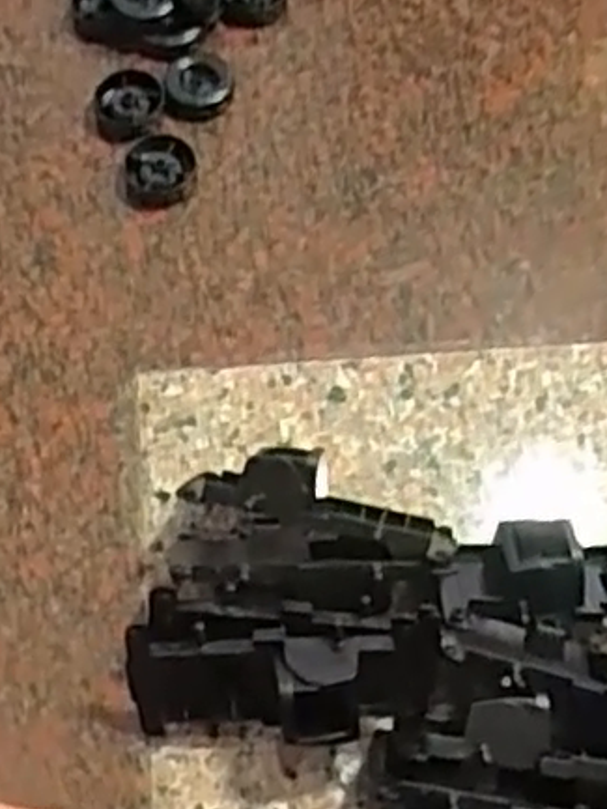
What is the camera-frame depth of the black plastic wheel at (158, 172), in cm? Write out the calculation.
Opposite edges: (158, 133), (158, 211)
Physical span parallel to the image plane ≈ 5.1 cm
Span in the image = 211 - 133 = 78 px
Focal length ≈ 1180 px
Depth = focal length · physical span / span in the image = 1180 · 5.1 / 78 = 77.2 cm
